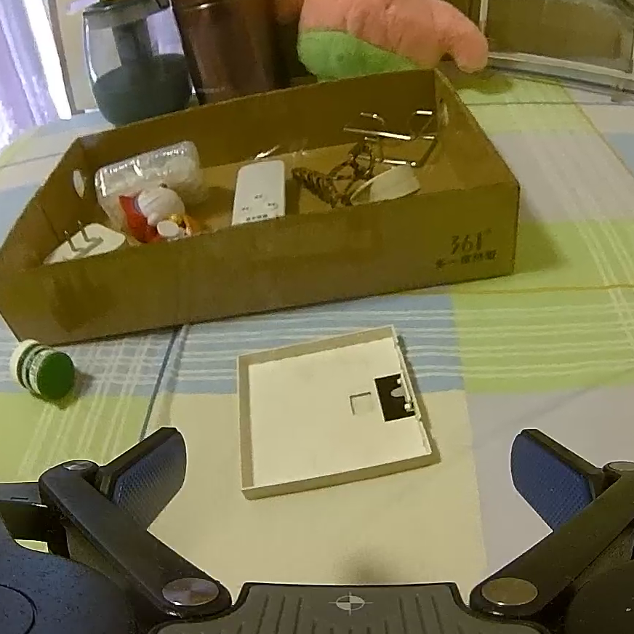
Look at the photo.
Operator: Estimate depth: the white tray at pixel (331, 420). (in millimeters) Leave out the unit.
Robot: 263
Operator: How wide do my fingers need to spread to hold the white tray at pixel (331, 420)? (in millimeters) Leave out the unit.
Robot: 90
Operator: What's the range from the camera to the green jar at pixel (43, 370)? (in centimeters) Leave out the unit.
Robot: 28
